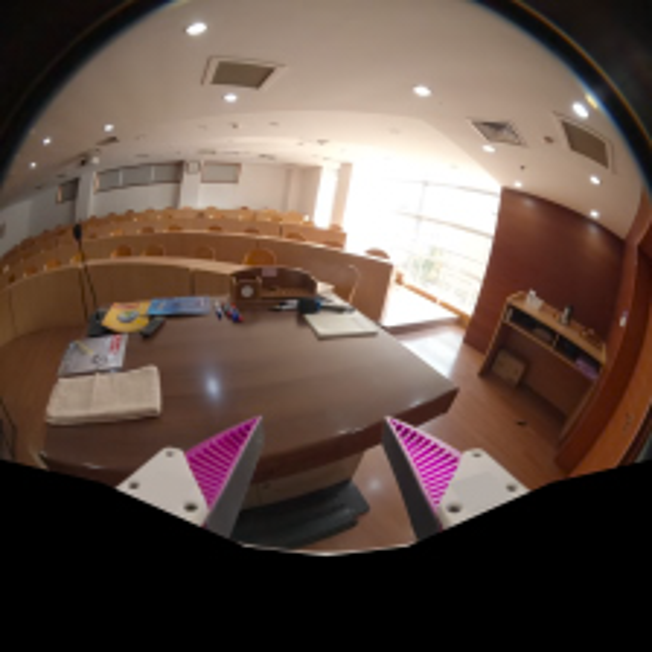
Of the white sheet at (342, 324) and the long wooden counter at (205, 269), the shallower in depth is the white sheet.
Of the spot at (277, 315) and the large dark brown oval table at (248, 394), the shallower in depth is the large dark brown oval table at (248, 394).
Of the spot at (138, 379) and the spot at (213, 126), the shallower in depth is the spot at (138, 379).
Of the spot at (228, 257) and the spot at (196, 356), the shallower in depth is the spot at (196, 356).
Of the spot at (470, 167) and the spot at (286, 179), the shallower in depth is the spot at (470, 167).
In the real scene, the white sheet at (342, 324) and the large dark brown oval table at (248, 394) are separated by 0.54 meters, point to point.
